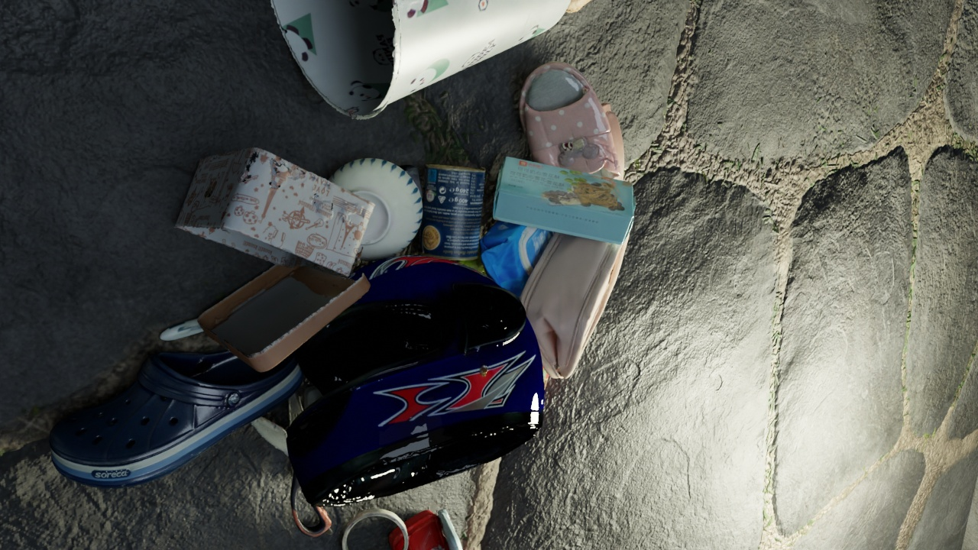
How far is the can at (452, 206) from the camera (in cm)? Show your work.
Edges: (456, 166), (448, 259)
Real size across the view ~ 11.4 cm
Apparent size = sqrt((456 - 448)**2 + (259 - 166)**2) = 93 px
Focal length ~ 700 px
Distance from the camera = focal length * real size / apparent size = 700 * 11.4 / 93 = 85.8 cm
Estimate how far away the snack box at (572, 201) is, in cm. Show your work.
Edges: (496, 186), (633, 215)
Real size across the view ~ 17.8 cm
Apparent size = sqrt((633 - 496)**2 + (215 - 186)**2) = 140 px
Distance from the camera = focal length * real size / apparent size = 700 * 17.8 / 140 = 89.0 cm
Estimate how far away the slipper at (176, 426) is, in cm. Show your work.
Edges: (85, 482), (293, 356)
Real size across the view ~ 24.7 cm
Apparent size = sqrt((293 - 85)**2 + (482 - 356)**2) = 243 px
Distance from the camera = focal length * real size / apparent size = 700 * 24.7 / 243 = 71.2 cm
